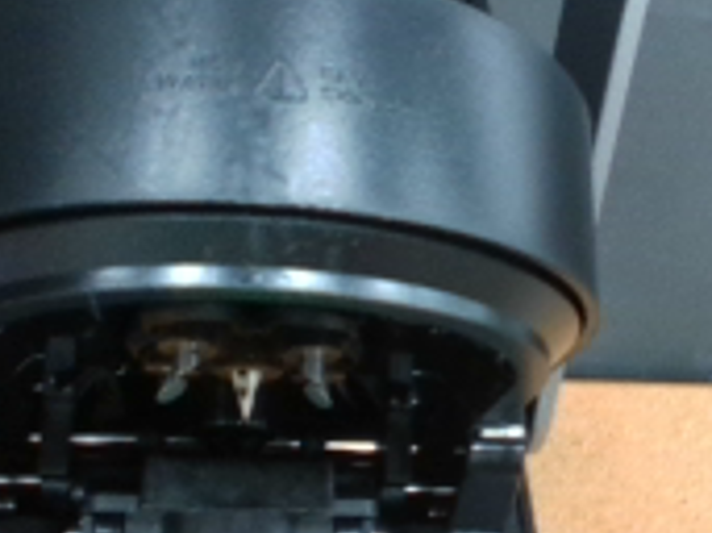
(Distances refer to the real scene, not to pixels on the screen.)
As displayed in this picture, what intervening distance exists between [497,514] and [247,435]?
0.164ft

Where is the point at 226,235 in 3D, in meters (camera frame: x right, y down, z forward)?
(-0.015, -0.004, 0.151)

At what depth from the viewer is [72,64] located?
0.156 m

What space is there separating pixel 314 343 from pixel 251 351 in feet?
0.034

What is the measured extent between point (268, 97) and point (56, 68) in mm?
26

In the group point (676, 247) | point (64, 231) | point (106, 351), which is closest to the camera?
point (64, 231)

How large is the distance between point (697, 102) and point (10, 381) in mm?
426

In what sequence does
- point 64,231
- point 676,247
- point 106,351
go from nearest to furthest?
point 64,231
point 106,351
point 676,247

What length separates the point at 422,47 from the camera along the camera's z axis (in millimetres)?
162

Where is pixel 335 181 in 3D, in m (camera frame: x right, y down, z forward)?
(-0.002, -0.010, 0.152)

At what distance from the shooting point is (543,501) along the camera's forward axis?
0.590 metres

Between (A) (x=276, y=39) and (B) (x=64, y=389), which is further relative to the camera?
(B) (x=64, y=389)

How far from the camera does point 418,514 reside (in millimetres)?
250

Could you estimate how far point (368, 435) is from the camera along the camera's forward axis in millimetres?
254

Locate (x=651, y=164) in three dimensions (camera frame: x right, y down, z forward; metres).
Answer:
(0.139, -0.048, 0.593)

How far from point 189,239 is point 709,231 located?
508 millimetres

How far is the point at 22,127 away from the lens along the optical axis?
15.7cm

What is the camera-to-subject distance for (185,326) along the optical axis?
183 mm

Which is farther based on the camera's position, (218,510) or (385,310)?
(218,510)

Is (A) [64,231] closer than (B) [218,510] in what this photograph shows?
Yes

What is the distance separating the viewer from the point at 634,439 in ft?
2.046

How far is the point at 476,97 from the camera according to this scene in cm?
16.5
